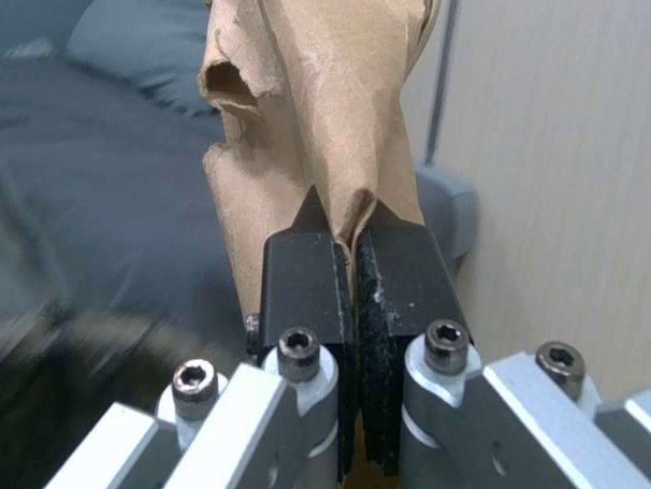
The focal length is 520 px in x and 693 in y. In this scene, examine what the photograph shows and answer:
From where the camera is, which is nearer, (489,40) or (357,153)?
(357,153)

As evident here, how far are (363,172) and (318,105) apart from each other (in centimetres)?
2.0

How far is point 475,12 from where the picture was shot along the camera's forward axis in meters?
1.00

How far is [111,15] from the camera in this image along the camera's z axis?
1292 millimetres

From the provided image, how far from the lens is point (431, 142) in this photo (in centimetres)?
111.1

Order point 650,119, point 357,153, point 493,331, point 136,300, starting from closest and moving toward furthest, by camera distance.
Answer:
point 357,153 < point 136,300 < point 650,119 < point 493,331

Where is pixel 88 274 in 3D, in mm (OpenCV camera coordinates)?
(-244, 24, 531)

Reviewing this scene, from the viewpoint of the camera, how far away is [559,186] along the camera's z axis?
3.099ft

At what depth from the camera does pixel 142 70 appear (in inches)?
45.71

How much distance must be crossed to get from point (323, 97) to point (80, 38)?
1.43 metres

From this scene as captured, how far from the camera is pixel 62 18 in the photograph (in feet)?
4.78

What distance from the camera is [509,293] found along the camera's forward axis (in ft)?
3.41

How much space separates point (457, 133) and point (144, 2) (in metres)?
0.77

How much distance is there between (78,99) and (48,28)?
675 mm

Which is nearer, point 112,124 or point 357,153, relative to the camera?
point 357,153

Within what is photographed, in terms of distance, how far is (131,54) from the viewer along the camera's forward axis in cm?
119.4

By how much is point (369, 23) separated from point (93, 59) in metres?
1.30

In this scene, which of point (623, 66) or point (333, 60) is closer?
point (333, 60)

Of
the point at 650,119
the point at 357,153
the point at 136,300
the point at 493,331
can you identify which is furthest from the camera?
the point at 493,331

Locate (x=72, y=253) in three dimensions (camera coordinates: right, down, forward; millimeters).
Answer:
(-272, 7, 551)

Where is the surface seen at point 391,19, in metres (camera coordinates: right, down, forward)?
(0.020, -0.051, 0.159)

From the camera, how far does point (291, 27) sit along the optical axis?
0.482 feet

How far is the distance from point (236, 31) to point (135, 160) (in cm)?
57.5
